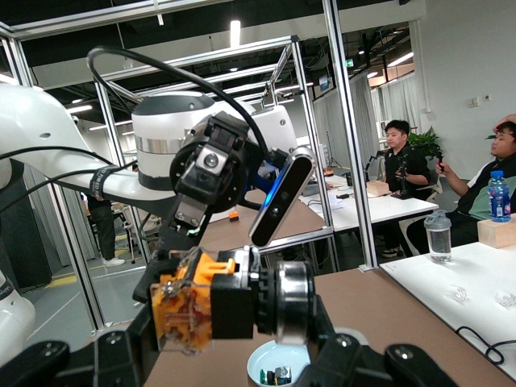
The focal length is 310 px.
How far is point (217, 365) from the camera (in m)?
0.900
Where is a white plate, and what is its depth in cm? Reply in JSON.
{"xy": [269, 356], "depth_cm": 87.8}
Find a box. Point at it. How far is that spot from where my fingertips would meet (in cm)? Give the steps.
Where the fingertips would meet: at (239, 308), depth ~ 16.4 cm
Box: at (495, 234), depth ~ 125.7 cm
Ahead = object depth - fingertip depth = 125.7 - 16.4 = 109.3 cm
Right of the fingertips ~ 96.9 cm
Down from the fingertips ~ 10.0 cm
Straight-line distance = sqrt(ahead**2 + right**2 + down**2) = sqrt(109.3**2 + 96.9**2 + 10.0**2) = 146.4 cm
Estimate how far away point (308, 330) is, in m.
0.125
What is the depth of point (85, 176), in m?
0.426
